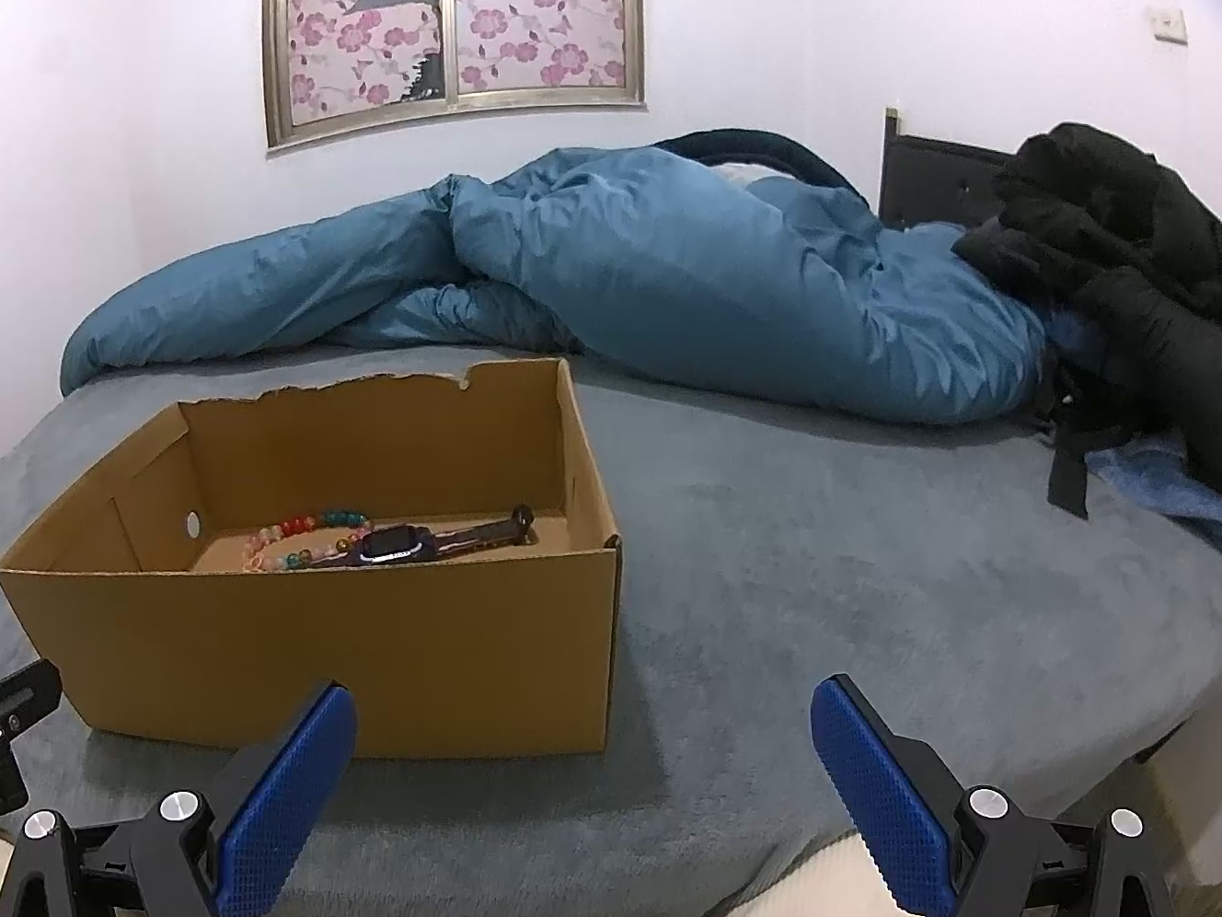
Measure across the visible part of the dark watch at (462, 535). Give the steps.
Real size ≈ 13.7 cm
Opposite edges: (333, 556), (532, 524)
Apparent size = √((532 - 333)² + (556 - 524)²) = 202 px
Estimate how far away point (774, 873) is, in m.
0.201
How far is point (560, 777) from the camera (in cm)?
22.8
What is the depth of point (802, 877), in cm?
19.5
